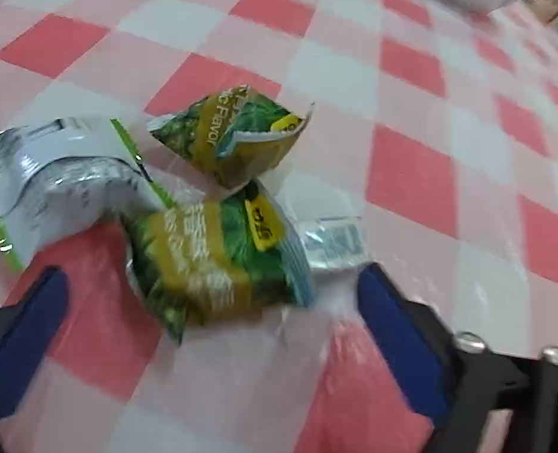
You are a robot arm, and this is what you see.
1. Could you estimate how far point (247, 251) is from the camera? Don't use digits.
eleven centimetres
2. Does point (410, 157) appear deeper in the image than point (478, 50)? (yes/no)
no
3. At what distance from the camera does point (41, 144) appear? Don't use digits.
ten centimetres
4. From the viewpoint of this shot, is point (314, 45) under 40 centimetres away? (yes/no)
yes
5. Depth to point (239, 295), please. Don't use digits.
eleven centimetres
